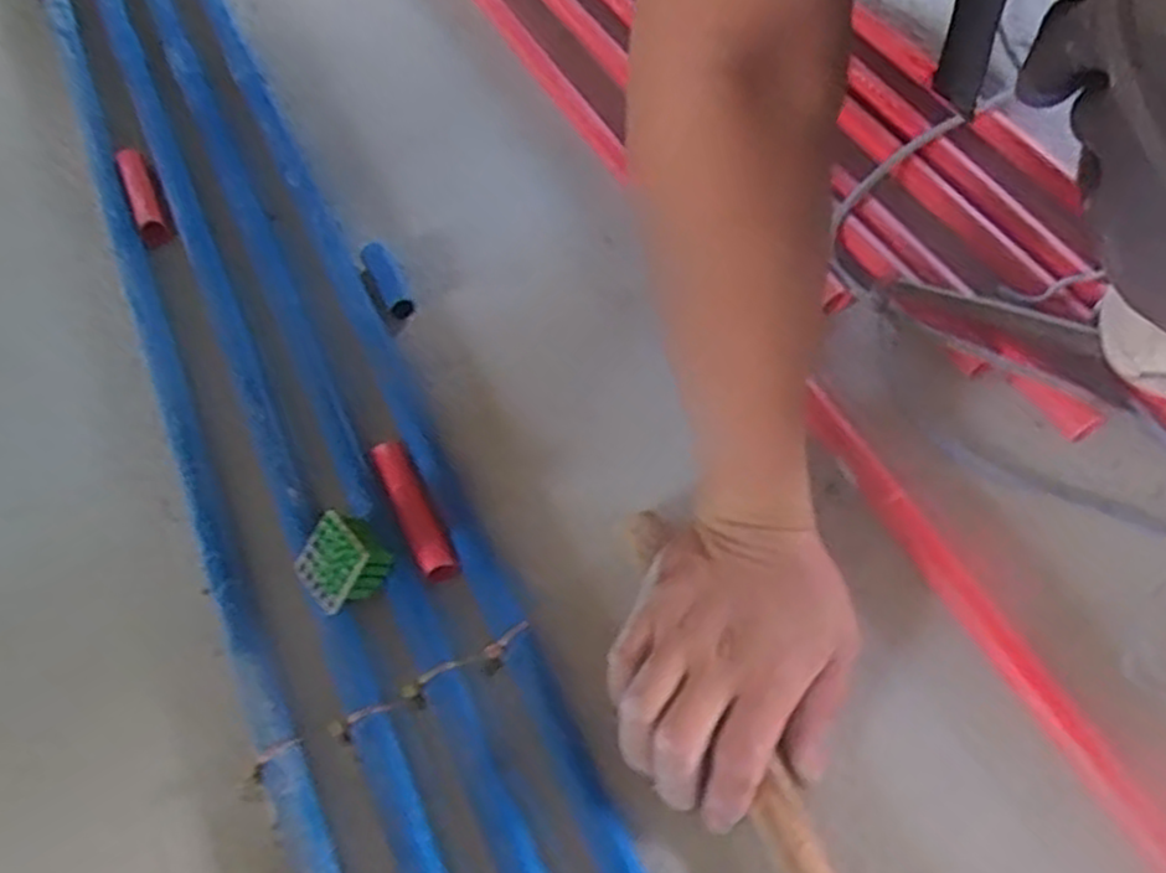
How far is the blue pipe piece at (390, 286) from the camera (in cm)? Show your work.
Edges: (369, 242), (407, 319)
Physical span ≈ 6.1 cm
Apparent span = √((407 - 369)² + (319 - 242)²) = 86 px
Focal length ≈ 870 px
Distance = focal length × physical span / apparent span = 870 × 6.1 / 86 = 61.7 cm
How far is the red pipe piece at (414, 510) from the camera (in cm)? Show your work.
Edges: (383, 442), (444, 579)
Physical span ≈ 8.9 cm
Apparent span = √((444 - 383)² + (579 - 442)²) = 150 px
Distance = focal length × physical span / apparent span = 870 × 8.9 / 150 = 51.6 cm
